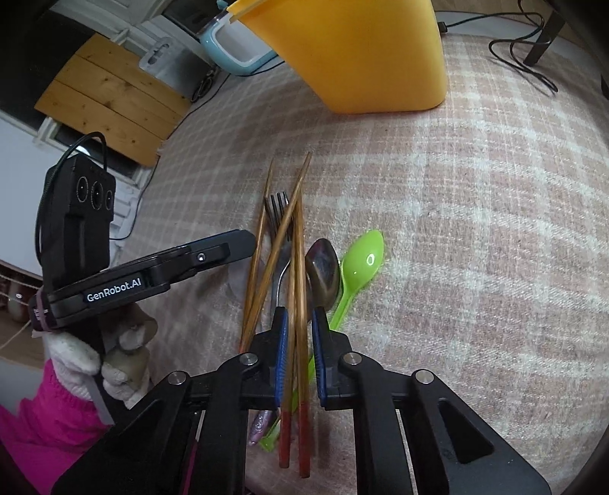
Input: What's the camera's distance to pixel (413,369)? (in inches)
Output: 4.2
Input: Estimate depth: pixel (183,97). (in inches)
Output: 20.0
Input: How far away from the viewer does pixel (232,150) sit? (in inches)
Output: 10.7
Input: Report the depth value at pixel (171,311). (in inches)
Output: 9.8
